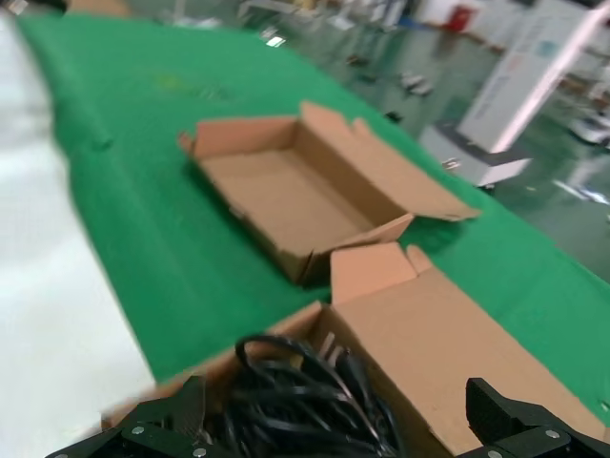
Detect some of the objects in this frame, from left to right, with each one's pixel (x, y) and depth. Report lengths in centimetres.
black cable bundle: [273, 407], 23.7 cm
open cardboard box: [310, 186], 54.9 cm
open cardboard box: [419, 339], 35.1 cm
red box: [460, 17], 597.1 cm

